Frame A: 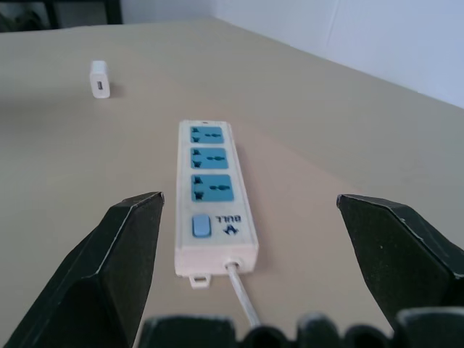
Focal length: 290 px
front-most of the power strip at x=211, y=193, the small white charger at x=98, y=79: the power strip
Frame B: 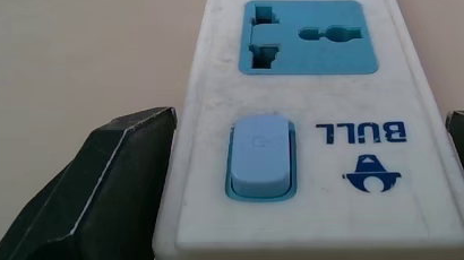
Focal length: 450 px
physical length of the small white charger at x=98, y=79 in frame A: 5.4 centimetres
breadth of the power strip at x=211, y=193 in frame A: 5.5 centimetres
